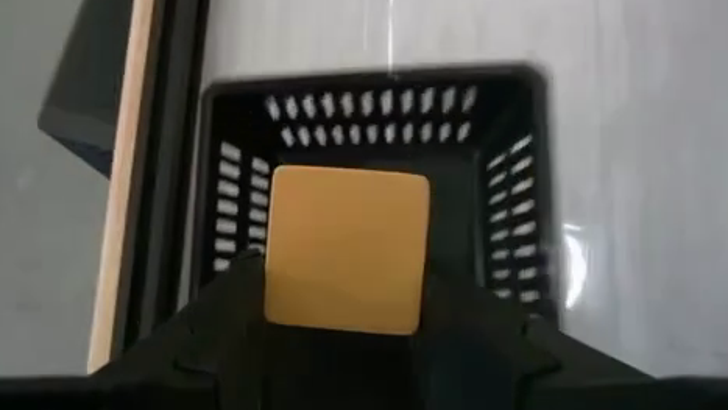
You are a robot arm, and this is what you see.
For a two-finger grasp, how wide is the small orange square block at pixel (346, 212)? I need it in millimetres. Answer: Just about 30 mm.
